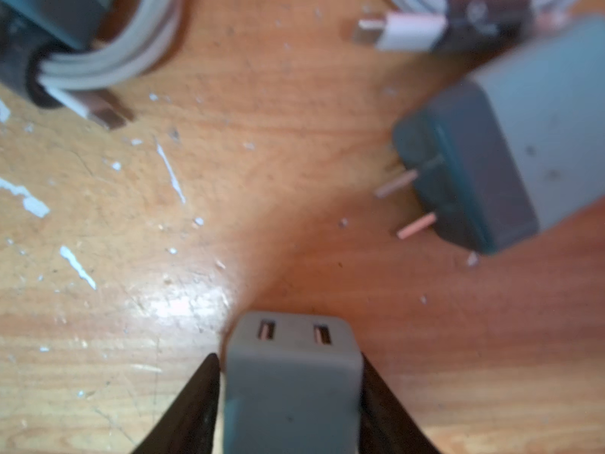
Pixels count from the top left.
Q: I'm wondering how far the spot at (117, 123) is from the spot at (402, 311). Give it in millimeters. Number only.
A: 119
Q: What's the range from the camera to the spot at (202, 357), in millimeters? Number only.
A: 99
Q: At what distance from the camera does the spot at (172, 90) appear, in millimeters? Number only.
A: 84
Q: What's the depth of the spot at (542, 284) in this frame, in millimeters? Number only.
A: 97
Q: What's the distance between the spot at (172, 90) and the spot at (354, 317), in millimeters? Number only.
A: 100
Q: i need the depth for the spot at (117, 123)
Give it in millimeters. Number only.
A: 82
